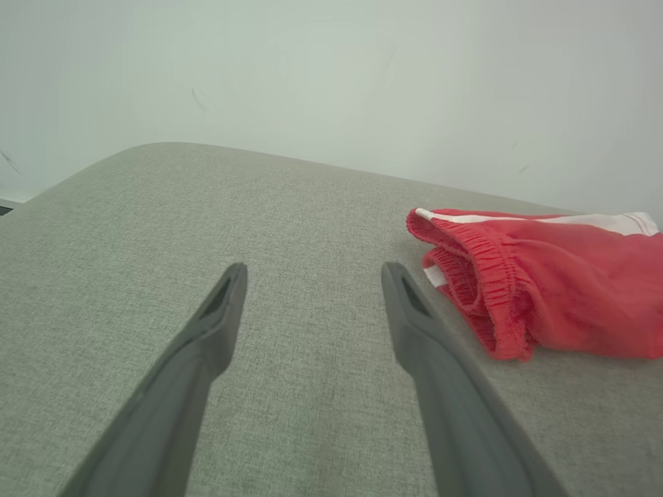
Prompt: So how far away from us is the surface at (261,354) in this picture? Give it in m.
Response: Approx. 0.192 m

Prompt: How much farther away does the surface at (65,169) sit than the surface at (88,68)? Give it in m.
Response: Approx. 0.107 m

Prompt: Is it the case that the surface at (195,298) is closer to the camera than the surface at (213,362)? Yes or no?
Response: No

Prompt: Is the surface at (67,290) less than 0.1 m out from the lens? Yes or no?
Response: No

Prompt: Estimate depth: the surface at (563,266). Give it in m.
Response: Approx. 0.205 m

Prompt: Estimate the real-world distance between the surface at (195,298) and the surface at (261,354). Give it in m.
Response: Approx. 0.063 m

